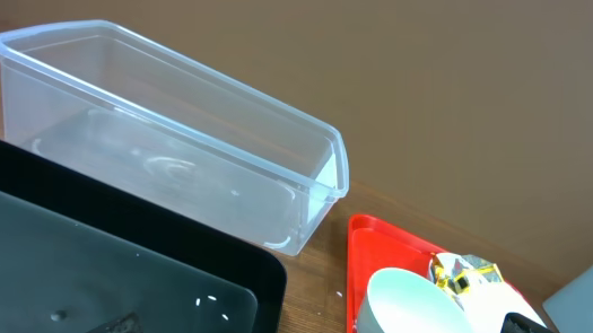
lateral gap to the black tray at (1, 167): 9.8 in to the left
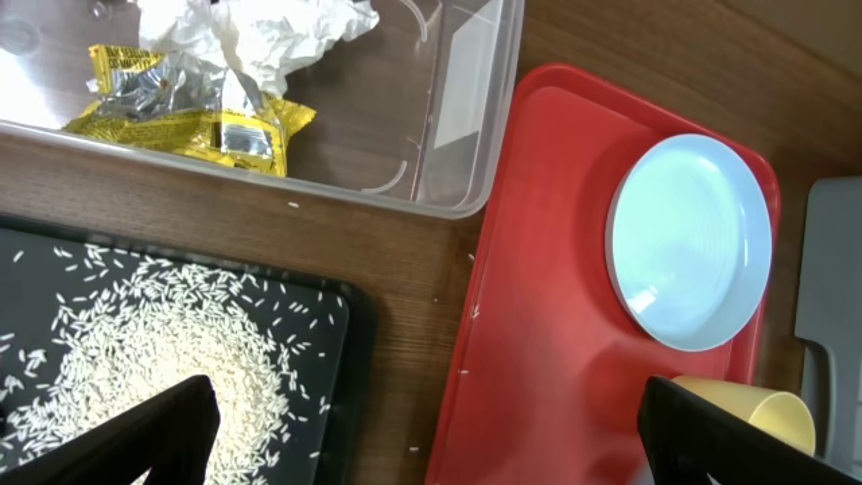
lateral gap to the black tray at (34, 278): 8.5 in to the left
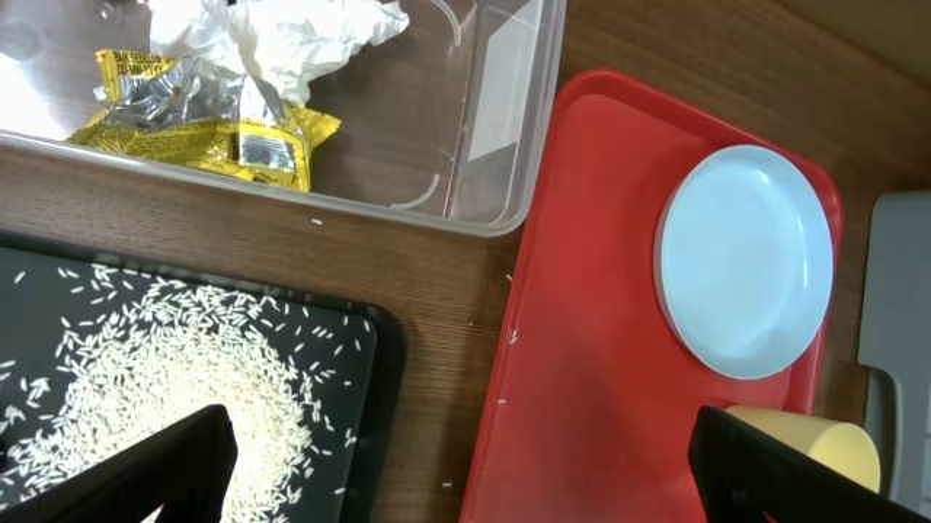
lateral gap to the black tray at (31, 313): 8.6 in to the left
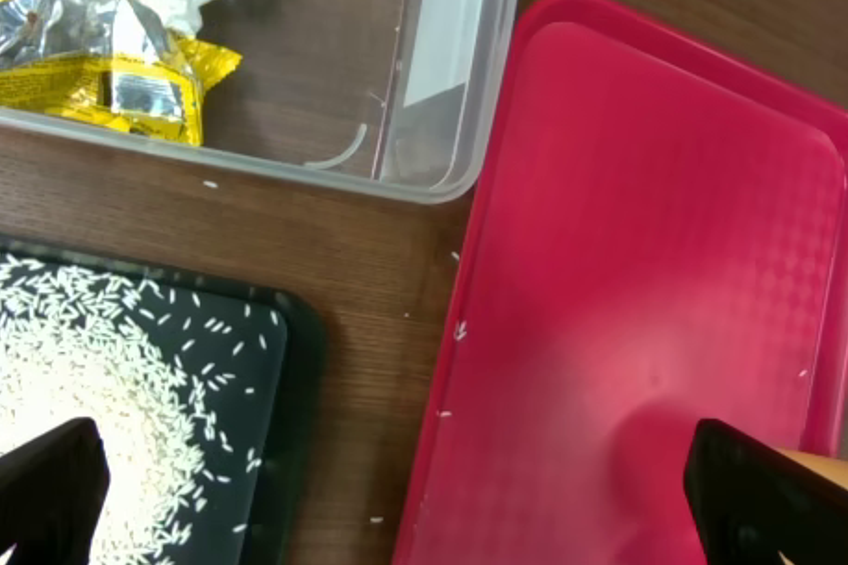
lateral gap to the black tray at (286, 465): 2.2 in to the left
